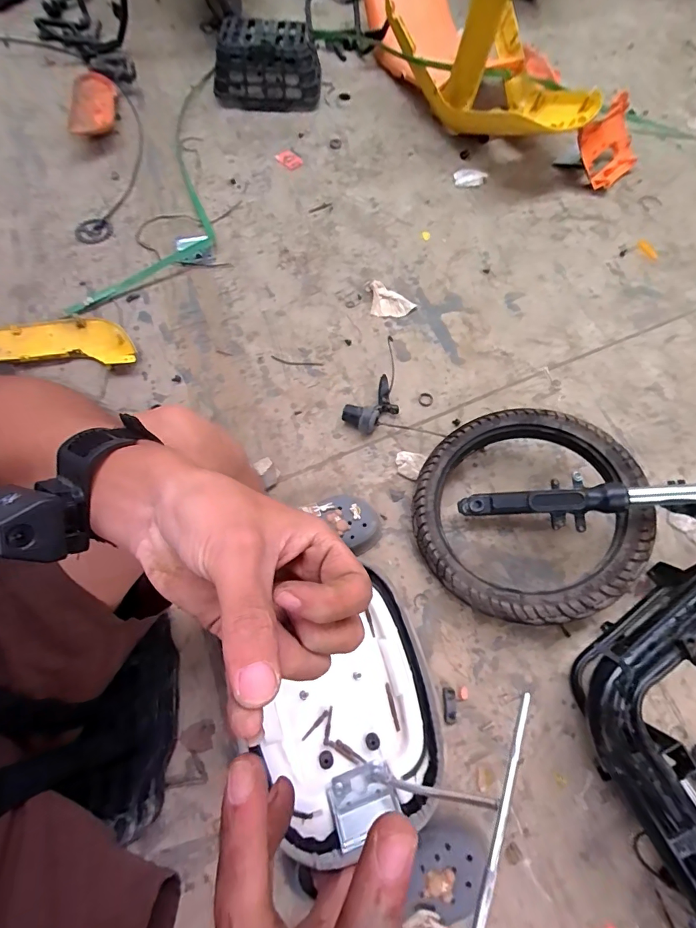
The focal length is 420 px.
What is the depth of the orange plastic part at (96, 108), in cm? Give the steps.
Edges: (92, 71), (92, 137)
Real size ≈ 15.9 cm
Apparent size = 137 - 71 = 66 px
Depth = focal length × real size / apparent size = 420 × 15.9 / 66 = 101.2 cm
